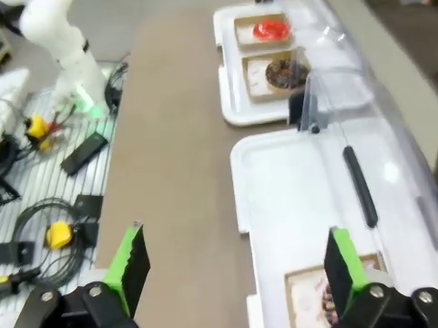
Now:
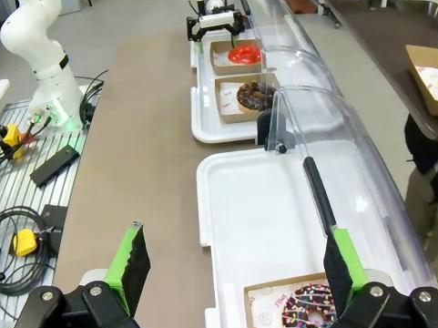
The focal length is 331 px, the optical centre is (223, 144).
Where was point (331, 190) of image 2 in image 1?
[366, 170]
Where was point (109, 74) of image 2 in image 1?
[132, 56]
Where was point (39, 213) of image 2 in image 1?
[72, 204]
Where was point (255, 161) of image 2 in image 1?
[288, 143]
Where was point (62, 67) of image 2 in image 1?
[84, 53]
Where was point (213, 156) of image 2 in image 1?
[246, 139]
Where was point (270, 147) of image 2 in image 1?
[303, 128]
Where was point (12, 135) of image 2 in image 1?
[37, 125]
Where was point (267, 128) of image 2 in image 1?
[299, 108]
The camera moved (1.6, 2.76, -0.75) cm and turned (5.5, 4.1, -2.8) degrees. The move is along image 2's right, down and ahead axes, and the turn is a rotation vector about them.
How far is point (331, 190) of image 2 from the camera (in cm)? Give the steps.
Same point in image 1: (366, 170)
Lens distortion: too large to triangulate
Estimated depth ≈ 54.9 cm
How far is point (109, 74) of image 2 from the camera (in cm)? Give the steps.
Same point in image 1: (132, 56)
Lens distortion: too large to triangulate
Estimated depth ≈ 87.8 cm
